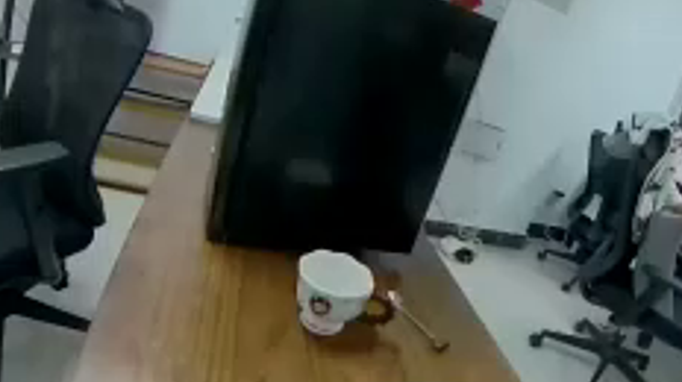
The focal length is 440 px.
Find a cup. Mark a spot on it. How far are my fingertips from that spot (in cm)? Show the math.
Where the fingertips would meet: pixel (439, 379), depth: about 11.0 cm
Cup: pixel (348, 304), depth: about 56.5 cm
Ahead = object depth - fingertip depth = 56.5 - 11.0 = 45.5 cm
Right of the fingertips: about -8.7 cm
Down from the fingertips: about 11.6 cm
Distance = sqrt(ahead^2 + right^2 + down^2) = sqrt(45.5^2 + (-8.7)^2 + 11.6^2) = 47.8 cm
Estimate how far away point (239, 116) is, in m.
0.639
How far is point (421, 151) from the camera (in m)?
0.763
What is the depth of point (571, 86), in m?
2.725
